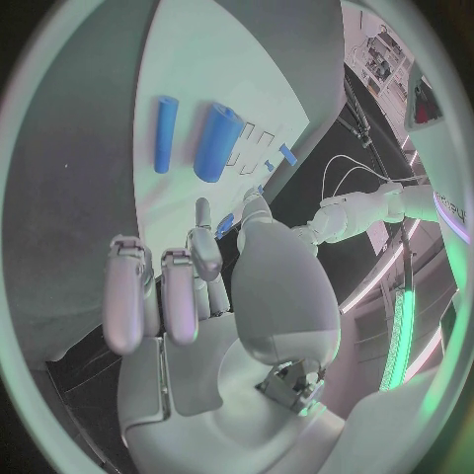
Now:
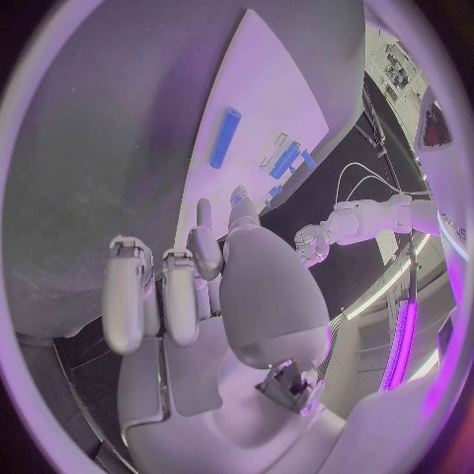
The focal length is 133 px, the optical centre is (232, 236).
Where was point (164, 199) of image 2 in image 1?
[114, 218]
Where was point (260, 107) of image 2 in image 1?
[212, 92]
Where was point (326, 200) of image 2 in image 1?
[311, 199]
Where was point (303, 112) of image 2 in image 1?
[275, 98]
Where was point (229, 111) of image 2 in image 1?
[163, 100]
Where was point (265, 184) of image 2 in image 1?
[240, 186]
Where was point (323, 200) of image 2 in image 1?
[308, 198]
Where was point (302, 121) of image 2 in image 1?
[276, 110]
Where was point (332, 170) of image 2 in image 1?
[316, 166]
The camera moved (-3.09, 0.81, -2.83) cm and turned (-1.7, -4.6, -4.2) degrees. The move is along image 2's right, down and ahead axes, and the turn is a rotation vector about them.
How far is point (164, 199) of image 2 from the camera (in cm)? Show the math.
In image 1: (114, 218)
Lens distortion: too large to triangulate
Depth by eye ≈ 14.1 cm
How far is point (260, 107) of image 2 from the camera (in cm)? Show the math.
In image 1: (212, 92)
Lens distortion: too large to triangulate
Depth by eye ≈ 11.0 cm
